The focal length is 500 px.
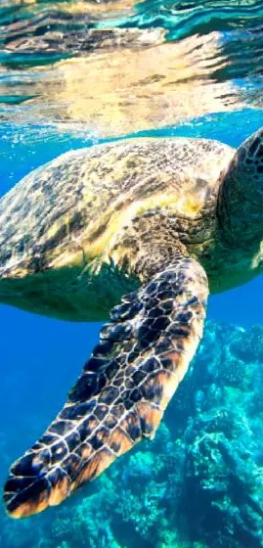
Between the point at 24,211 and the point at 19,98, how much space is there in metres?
7.88

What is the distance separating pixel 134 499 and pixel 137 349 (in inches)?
421

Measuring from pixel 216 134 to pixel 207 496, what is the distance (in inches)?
784

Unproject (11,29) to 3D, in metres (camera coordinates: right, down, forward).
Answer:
(-2.04, -4.15, 8.49)

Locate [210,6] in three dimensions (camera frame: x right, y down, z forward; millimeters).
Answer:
(1379, -4660, 8558)

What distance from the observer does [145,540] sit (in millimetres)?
11077

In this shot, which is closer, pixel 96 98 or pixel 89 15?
pixel 89 15

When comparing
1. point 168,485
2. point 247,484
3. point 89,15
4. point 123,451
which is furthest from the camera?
point 168,485

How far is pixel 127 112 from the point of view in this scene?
16.4 meters

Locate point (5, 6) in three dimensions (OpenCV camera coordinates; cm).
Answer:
(-191, -405, 755)

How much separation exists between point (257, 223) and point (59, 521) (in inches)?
483

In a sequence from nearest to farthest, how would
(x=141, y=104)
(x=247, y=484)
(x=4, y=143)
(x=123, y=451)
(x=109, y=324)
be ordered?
1. (x=123, y=451)
2. (x=109, y=324)
3. (x=247, y=484)
4. (x=141, y=104)
5. (x=4, y=143)

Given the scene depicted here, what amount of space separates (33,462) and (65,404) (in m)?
0.46

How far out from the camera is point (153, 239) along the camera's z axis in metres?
4.52

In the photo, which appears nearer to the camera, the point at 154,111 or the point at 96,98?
the point at 96,98

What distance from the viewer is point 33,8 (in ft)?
25.2

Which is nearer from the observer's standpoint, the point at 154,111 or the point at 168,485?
the point at 168,485

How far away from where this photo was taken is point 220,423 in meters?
13.3

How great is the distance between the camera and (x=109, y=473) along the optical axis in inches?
595

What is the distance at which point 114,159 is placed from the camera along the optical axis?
5.98 meters

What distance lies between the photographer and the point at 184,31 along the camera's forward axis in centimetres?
966

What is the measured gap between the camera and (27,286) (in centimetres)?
551

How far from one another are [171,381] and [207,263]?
7.65 feet
